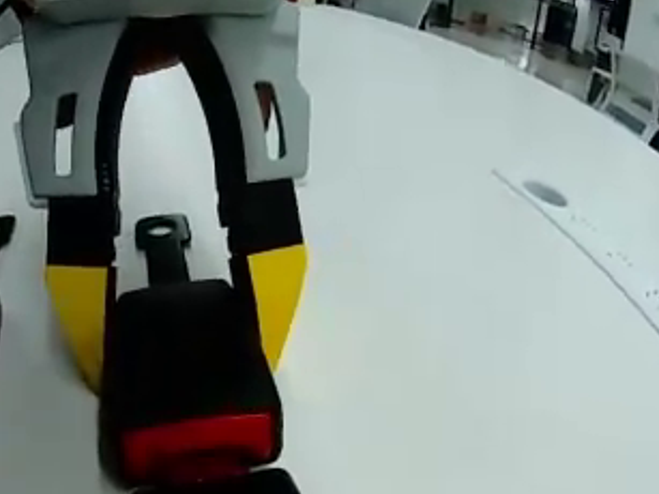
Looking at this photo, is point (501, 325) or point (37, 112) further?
point (501, 325)

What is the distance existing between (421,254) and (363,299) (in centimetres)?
5.6

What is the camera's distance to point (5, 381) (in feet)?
0.444

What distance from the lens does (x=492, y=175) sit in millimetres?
368

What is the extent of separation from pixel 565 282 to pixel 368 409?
6.75 inches

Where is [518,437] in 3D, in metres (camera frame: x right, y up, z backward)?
(0.079, -0.069, -0.158)

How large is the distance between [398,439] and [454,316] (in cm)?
7.7

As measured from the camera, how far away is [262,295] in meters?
0.158

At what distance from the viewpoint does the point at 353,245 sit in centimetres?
24.3

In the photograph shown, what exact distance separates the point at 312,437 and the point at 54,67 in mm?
150

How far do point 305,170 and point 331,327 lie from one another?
0.067 meters

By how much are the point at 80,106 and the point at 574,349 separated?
24.0 cm

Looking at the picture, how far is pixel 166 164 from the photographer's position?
0.298 m

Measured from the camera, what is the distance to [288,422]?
148mm

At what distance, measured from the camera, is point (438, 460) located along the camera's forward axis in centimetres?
14.5

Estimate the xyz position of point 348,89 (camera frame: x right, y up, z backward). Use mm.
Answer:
(30, 185, -515)

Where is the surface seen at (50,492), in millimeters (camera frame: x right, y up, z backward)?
(-84, -75, -106)

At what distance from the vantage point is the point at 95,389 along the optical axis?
14.1cm

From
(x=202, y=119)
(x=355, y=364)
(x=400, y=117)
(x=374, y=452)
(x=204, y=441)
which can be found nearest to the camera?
(x=204, y=441)

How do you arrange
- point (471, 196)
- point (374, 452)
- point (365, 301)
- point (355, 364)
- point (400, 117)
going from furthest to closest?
1. point (400, 117)
2. point (471, 196)
3. point (365, 301)
4. point (355, 364)
5. point (374, 452)

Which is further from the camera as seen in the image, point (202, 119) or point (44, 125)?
point (202, 119)

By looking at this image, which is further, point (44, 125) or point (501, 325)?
point (501, 325)

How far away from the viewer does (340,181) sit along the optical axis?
1.001ft
